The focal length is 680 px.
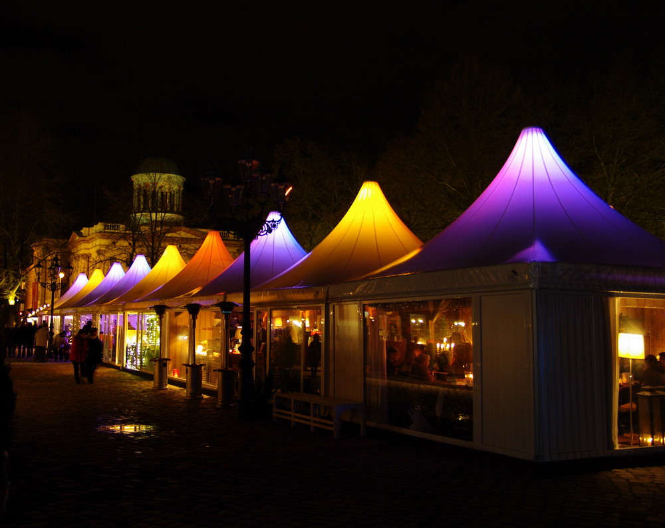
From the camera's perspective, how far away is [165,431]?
36.0ft

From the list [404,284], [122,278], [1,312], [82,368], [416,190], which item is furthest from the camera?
[1,312]

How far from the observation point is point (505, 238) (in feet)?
29.4

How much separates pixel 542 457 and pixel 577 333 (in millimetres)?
1511

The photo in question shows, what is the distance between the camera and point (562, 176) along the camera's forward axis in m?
10.0

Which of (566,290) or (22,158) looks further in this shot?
(22,158)

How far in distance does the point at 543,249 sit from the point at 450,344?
2113mm

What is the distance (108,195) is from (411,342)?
34.7m

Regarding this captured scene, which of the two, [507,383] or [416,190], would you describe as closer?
[507,383]

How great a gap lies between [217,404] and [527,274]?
335 inches

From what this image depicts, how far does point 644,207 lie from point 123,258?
46.4m

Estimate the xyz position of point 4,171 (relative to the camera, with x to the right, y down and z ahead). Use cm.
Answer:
(-1892, -531, 3931)

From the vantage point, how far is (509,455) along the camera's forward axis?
792cm

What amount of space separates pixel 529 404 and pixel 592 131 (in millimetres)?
16503

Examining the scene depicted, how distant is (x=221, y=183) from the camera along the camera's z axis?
1260 centimetres

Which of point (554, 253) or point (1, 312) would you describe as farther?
point (1, 312)

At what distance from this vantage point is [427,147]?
1070 inches

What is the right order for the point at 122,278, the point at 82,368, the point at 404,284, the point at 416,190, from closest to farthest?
the point at 404,284, the point at 82,368, the point at 416,190, the point at 122,278

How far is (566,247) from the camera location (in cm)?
835

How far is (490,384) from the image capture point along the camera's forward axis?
8328 mm

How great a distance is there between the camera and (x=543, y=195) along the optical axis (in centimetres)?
962

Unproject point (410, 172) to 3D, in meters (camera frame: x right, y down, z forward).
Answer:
(3.11, -3.64, 27.14)

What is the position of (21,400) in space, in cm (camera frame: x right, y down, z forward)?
(-689, 303, 1511)
